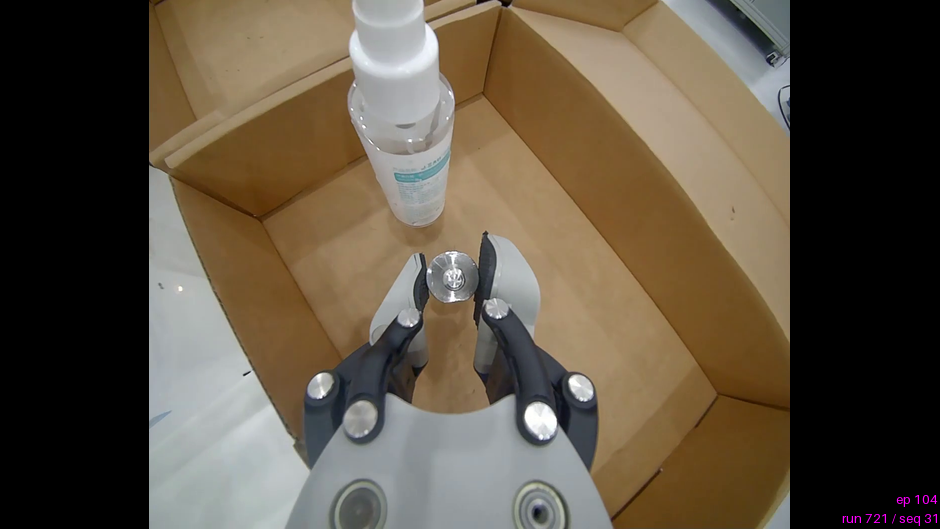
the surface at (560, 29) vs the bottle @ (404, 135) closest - the bottle @ (404, 135)
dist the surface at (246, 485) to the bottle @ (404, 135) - 23 centimeters
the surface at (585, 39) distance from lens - 17 centimeters
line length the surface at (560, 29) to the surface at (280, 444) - 33 centimeters
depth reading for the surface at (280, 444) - 14 centimeters
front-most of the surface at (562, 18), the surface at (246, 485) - the surface at (246, 485)
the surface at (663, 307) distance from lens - 17 centimeters
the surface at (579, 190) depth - 18 centimeters
